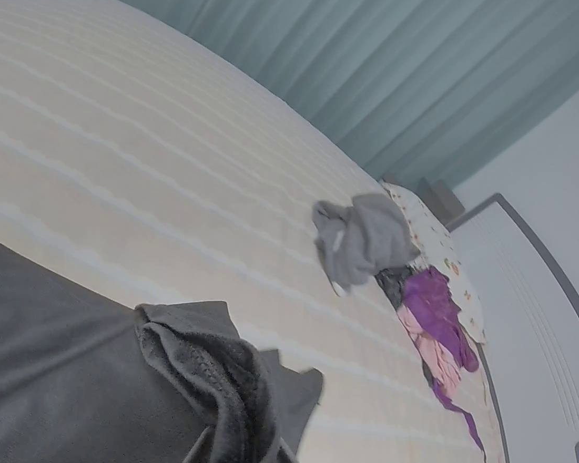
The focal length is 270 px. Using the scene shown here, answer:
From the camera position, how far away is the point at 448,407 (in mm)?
472

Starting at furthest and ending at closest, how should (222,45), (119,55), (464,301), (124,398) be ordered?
1. (222,45)
2. (464,301)
3. (119,55)
4. (124,398)

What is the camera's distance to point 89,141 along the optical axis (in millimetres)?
273

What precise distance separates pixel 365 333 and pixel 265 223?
233 millimetres

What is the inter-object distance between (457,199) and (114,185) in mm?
1701

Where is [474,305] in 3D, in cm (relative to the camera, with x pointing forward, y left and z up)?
(89.0, -68.4, -23.3)

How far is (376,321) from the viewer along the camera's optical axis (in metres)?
0.46

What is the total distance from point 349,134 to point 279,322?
1.42 m

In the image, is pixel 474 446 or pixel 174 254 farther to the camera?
pixel 474 446

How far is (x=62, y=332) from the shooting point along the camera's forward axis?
0.12 metres

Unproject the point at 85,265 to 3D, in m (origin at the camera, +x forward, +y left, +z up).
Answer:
(0.184, 0.166, -0.022)

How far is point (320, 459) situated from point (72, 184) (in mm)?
376

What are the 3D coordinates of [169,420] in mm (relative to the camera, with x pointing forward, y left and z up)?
(131, 73, -116)

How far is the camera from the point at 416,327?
0.53 m

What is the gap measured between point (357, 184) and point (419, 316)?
0.58 metres

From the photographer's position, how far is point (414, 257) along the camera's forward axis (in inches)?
23.54

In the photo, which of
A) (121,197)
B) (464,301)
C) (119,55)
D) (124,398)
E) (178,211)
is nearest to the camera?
(124,398)

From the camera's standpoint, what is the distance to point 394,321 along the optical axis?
51.7 centimetres

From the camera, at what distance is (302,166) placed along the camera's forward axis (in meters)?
0.69

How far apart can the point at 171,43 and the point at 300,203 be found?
0.73 meters

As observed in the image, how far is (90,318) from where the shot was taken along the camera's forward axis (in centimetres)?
14.3

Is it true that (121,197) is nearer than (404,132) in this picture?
Yes
